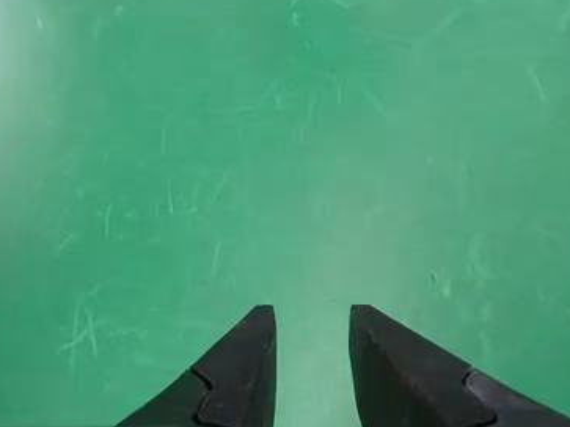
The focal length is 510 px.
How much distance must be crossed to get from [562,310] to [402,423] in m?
0.146

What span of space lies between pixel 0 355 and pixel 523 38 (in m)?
0.303

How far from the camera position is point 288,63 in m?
0.279

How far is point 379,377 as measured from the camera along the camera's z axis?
85mm

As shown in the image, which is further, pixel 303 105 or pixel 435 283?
pixel 303 105

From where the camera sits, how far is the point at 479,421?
0.060 metres

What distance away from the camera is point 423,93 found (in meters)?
0.248

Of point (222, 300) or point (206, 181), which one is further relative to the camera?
point (206, 181)

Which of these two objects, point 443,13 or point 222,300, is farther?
point 443,13

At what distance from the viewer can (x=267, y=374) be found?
0.081 m

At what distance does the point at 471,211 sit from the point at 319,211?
2.60 inches

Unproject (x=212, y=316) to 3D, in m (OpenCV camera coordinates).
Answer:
(-0.033, 0.047, 0.231)

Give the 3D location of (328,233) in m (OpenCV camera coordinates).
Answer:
(0.020, 0.009, 0.232)

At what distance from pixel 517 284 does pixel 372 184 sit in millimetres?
74

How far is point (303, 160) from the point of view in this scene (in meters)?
0.252

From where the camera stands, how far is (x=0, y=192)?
0.300 metres

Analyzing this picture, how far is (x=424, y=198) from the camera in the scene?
226 millimetres

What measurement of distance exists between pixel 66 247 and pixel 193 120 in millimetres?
98

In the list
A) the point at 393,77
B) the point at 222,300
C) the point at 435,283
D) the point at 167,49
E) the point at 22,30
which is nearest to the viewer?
the point at 435,283

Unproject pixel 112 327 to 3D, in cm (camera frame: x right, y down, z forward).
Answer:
(-8.5, 5.6, 24.3)

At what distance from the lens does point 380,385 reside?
0.084 metres

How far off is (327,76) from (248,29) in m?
0.062

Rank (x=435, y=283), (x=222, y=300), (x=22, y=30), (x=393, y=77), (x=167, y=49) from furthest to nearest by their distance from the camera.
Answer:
(x=22, y=30), (x=167, y=49), (x=393, y=77), (x=222, y=300), (x=435, y=283)
